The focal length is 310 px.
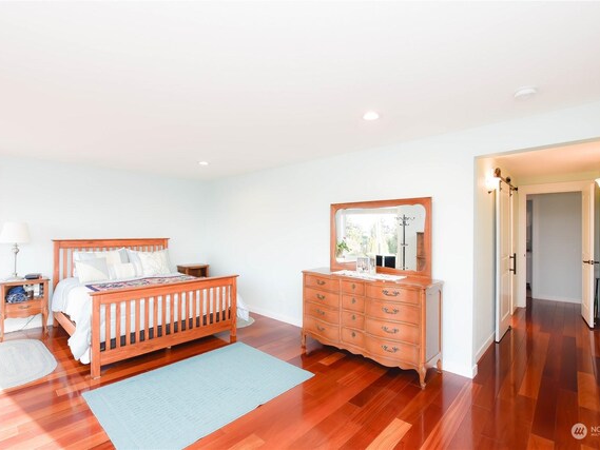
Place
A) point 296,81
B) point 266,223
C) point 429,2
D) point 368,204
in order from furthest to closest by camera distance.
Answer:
point 266,223
point 368,204
point 296,81
point 429,2

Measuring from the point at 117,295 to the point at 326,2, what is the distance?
309cm

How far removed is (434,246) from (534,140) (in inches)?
49.6

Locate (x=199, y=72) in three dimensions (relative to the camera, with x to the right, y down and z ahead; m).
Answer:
(-0.61, -0.94, 1.96)

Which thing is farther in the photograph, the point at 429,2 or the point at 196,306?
the point at 196,306

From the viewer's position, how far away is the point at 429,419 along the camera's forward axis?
7.43 ft

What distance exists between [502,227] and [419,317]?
7.02 feet

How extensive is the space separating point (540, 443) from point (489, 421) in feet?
1.02

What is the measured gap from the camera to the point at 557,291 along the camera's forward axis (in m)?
5.83

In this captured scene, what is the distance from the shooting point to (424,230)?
3.23 metres

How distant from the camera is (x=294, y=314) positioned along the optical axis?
182 inches

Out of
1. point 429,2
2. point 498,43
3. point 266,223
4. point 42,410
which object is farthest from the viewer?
point 266,223

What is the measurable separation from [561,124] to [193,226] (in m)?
5.70

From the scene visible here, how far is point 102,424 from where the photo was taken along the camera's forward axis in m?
2.26

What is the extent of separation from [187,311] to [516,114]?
3799 mm

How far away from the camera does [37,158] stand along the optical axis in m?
4.47

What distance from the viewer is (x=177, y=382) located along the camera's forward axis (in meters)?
2.86

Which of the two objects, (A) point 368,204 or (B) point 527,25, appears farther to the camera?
(A) point 368,204

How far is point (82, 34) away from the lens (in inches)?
62.8

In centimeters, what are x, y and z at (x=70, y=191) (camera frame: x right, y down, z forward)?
(-341, -50, 481)

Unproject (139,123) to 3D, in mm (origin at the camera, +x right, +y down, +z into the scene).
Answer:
(-1462, -927, 2937)

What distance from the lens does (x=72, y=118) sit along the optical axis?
281cm

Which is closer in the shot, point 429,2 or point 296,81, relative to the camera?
point 429,2
